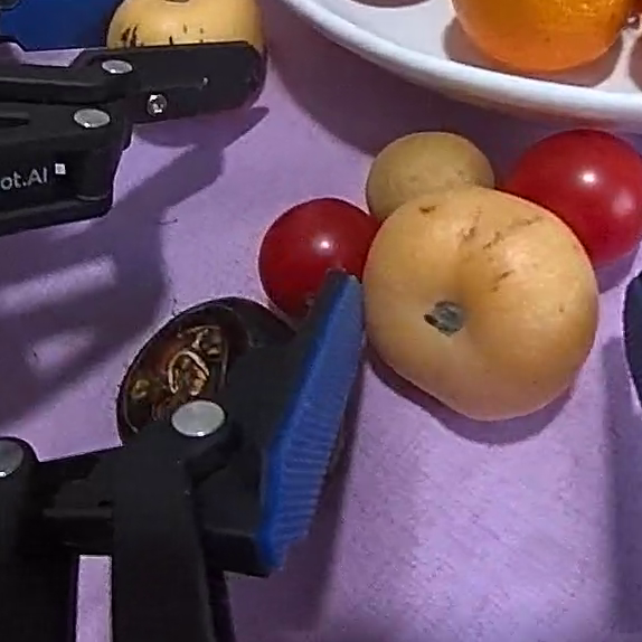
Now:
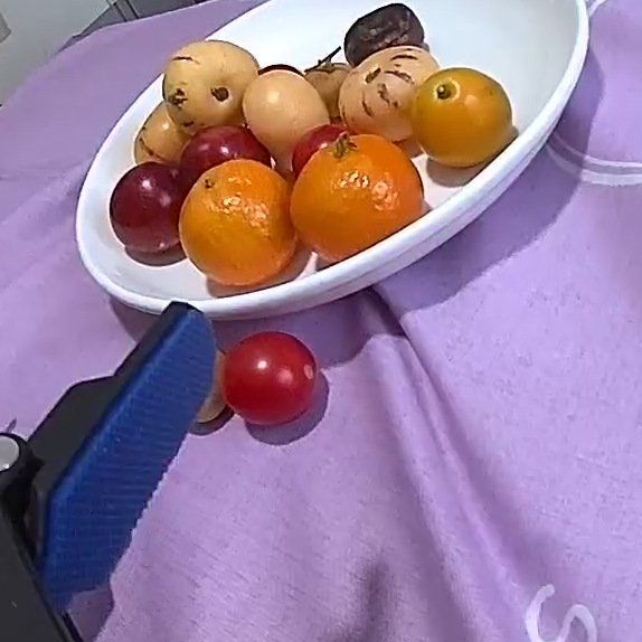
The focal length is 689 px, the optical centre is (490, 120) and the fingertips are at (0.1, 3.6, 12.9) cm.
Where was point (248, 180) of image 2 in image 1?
out of view
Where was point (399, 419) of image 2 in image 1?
out of view
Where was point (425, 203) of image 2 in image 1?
out of view
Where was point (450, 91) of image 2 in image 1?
out of view
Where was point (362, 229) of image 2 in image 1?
out of view
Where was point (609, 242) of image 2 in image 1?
out of view
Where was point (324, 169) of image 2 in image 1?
out of view
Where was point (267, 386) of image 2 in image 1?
[591, 209]
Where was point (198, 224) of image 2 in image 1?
out of view
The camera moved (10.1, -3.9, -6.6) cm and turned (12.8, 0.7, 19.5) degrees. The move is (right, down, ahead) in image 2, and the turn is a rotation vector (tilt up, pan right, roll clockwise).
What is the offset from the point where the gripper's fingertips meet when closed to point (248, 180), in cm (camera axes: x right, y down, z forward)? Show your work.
In image 1: out of view, so can't triangulate
Depth ≈ 23.8 cm
Right of the camera ≈ -8.7 cm
Down from the camera ≈ 2.2 cm
Offset = (right, down, depth) − fingertips = (-8.7, 2.2, 23.8) − (0.1, 3.6, 12.9) = (-8.8, -1.4, 10.9) cm
Would the fingertips close on that exact spot? no
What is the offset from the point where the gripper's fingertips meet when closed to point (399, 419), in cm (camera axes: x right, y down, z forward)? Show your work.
In image 1: out of view, so can't triangulate
Depth ≈ 18.4 cm
Right of the camera ≈ -2.6 cm
Down from the camera ≈ 8.6 cm
Offset = (right, down, depth) − fingertips = (-2.6, 8.6, 18.4) − (0.1, 3.6, 12.9) = (-2.7, 5.0, 5.5) cm
Would the fingertips close on that exact spot? no
